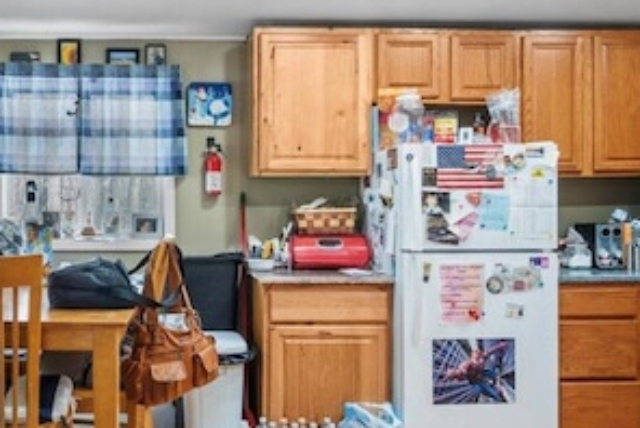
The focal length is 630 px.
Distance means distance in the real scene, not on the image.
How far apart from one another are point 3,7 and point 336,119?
1.93m

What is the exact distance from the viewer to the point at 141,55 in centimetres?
366

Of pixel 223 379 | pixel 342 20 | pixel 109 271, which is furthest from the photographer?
pixel 342 20

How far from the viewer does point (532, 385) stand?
3355 mm

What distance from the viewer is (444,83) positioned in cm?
372

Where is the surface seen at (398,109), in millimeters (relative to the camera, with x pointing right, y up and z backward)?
(388, 567, -3525)

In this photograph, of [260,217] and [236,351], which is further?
[260,217]

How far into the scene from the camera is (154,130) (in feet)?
11.8

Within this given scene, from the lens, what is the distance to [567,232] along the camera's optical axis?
4178 millimetres

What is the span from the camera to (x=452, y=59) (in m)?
3.73

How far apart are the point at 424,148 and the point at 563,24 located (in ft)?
4.64

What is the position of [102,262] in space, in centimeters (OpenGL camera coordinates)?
(-73, -16, -200)

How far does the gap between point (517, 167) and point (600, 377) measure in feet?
3.85

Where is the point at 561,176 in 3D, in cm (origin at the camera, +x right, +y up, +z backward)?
(132, 23, -399)

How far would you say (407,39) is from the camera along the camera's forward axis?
3.68m

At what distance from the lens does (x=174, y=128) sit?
3.62 metres

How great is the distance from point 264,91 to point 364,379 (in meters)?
1.60

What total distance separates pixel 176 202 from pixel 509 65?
204cm

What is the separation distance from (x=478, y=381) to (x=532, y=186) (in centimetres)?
97

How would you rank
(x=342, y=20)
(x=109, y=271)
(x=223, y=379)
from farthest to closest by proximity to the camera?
(x=342, y=20) → (x=223, y=379) → (x=109, y=271)

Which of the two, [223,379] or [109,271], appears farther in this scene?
[223,379]

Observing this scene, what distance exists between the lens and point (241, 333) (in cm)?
342

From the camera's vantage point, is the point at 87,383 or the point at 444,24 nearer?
the point at 87,383
